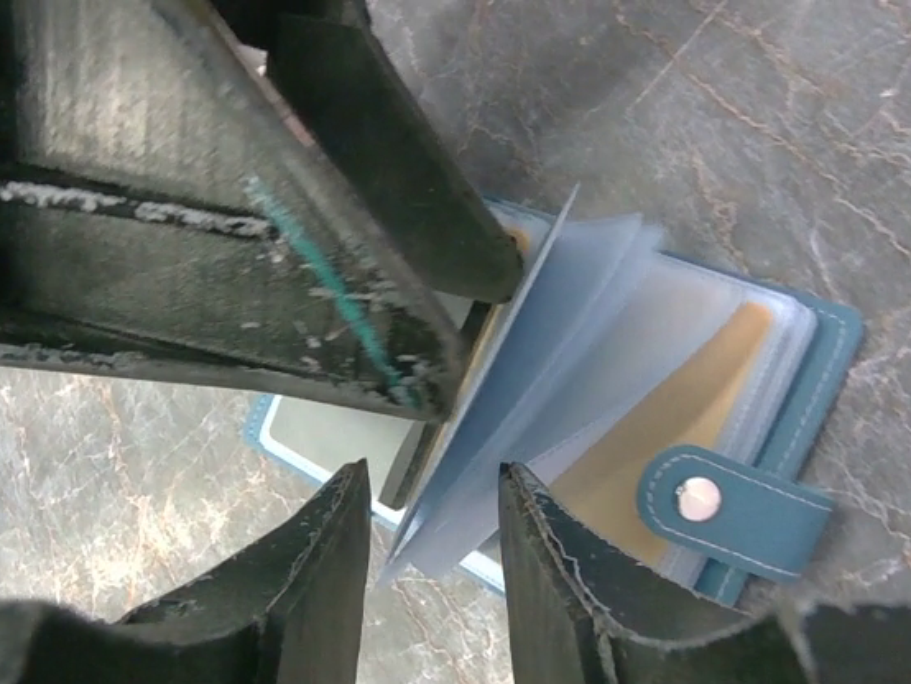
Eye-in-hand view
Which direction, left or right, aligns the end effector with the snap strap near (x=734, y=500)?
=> Right
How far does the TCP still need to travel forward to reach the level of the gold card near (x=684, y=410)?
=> Approximately 2.3 cm
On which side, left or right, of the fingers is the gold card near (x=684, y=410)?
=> Right
